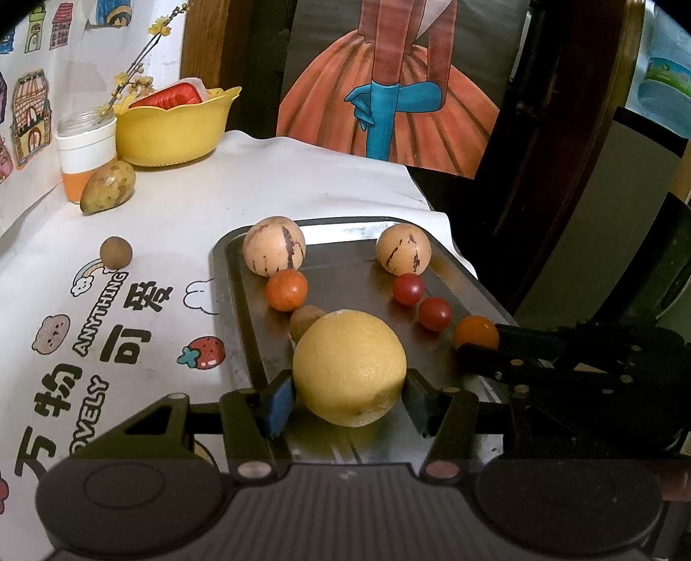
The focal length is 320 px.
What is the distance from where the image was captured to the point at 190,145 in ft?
1.167

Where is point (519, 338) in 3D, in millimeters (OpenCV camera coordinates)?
(114, 26, 192)

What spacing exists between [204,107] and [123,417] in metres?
0.361

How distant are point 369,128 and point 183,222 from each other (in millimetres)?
626

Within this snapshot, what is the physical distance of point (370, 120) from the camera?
2.381 ft

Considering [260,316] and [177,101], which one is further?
[177,101]

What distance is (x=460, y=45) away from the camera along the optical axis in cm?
59.0

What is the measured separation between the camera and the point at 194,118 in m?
0.322

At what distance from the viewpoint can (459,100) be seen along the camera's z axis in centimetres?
70.2

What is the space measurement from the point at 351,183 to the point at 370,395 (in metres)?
0.358

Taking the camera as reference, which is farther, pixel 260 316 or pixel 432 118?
pixel 432 118

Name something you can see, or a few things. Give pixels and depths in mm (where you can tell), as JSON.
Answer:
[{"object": "big yellow citrus", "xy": [349, 367], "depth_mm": 126}, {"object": "small brown fruit", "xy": [305, 320]}, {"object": "metal tray", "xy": [233, 311], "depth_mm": 199}, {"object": "striped round fruit", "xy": [273, 246], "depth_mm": 218}]

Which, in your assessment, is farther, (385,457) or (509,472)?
(385,457)

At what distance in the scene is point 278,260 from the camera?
221 millimetres

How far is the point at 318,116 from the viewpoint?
2.316 ft

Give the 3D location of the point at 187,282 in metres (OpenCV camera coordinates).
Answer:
(-0.123, -0.014, 0.223)

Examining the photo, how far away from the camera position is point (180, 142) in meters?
0.340

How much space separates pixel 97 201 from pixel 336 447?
336 mm
